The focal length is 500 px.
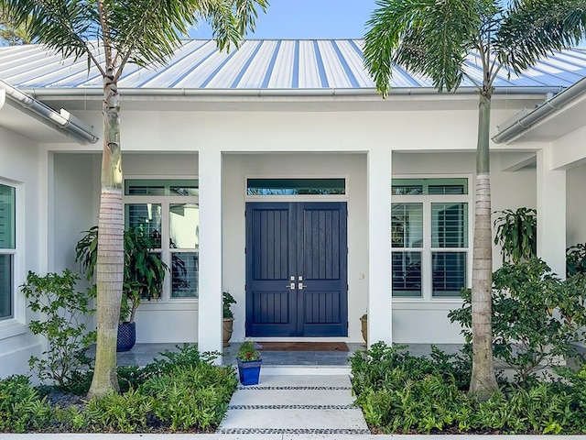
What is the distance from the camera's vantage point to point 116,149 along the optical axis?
16.3 ft

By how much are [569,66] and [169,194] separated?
6.24m

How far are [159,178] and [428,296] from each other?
468 cm

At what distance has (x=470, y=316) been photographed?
5.20 m

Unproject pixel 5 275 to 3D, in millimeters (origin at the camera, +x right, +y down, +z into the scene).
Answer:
(-3302, 635, 5766)

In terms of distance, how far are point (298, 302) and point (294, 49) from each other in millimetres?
4959

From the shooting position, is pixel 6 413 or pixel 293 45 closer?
pixel 6 413

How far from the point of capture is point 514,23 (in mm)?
4820

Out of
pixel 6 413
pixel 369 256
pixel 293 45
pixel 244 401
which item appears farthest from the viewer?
pixel 293 45

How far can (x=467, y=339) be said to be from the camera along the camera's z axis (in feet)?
17.2

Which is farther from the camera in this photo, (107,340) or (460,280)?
(460,280)

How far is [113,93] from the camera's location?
195 inches

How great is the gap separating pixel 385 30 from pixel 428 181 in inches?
146

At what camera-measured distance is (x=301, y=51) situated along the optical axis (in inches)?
372

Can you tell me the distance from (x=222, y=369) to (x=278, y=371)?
89 centimetres

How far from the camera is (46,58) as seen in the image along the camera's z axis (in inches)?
315

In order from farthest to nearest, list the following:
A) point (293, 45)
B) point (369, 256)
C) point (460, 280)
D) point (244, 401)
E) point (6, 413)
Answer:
point (293, 45) → point (460, 280) → point (369, 256) → point (244, 401) → point (6, 413)

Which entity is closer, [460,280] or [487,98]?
[487,98]

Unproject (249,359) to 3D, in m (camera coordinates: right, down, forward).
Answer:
(-0.50, 1.60, 5.77)

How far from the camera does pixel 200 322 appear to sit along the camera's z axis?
621cm

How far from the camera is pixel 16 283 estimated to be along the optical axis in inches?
232

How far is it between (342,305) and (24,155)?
4.97 meters

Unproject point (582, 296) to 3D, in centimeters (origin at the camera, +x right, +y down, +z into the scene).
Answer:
(279, 74, 484)
